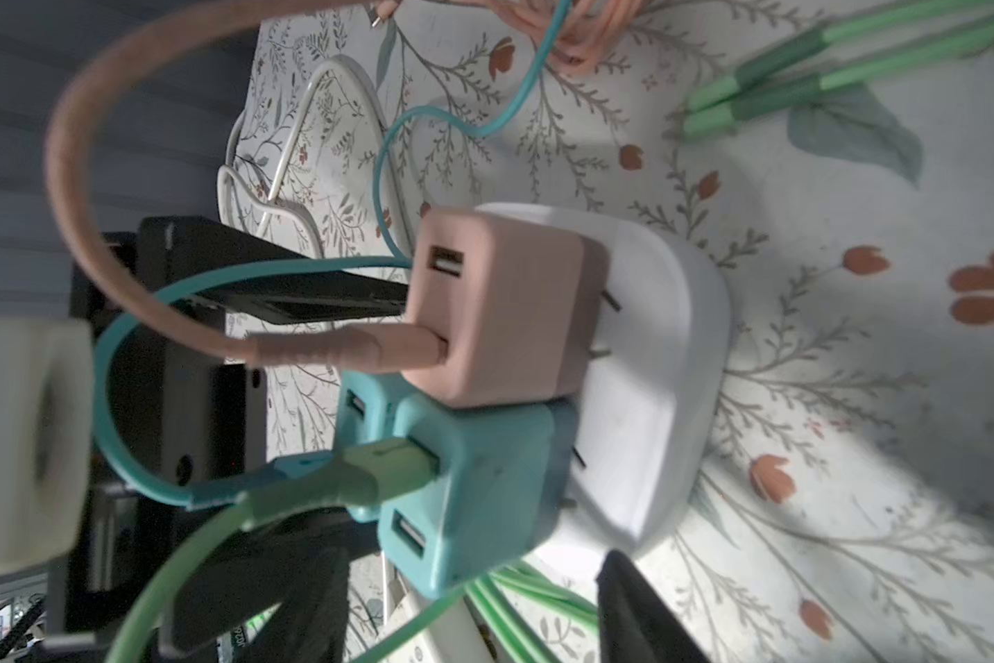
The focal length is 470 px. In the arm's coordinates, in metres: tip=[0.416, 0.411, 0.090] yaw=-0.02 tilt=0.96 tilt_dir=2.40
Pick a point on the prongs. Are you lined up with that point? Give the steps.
Prongs: at (608, 300)
Spot straight below the gripper: (594, 522)
Offset right in the image ≈ 0.008 m
Offset up in the image ≈ 0.055 m
Image right, in the arm's axes = (cos(yaw), sin(yaw)) = (cos(-0.02), sin(-0.02)) = (1.000, -0.020)
Image up, in the arm's axes = (-sin(yaw), cos(yaw)) = (0.020, 1.000)
Move = offset right × image right + offset up × image up = 0.008 × (1.000, -0.020) + 0.055 × (0.020, 1.000) = (0.009, 0.055) m
Goal = tip + move = (0.416, 0.411) + (0.009, 0.055) = (0.425, 0.466) m
Distance to move = √(0.009² + 0.055²) = 0.056 m
Lined up (within 0.02 m)? 0.056 ≥ 0.02, so no
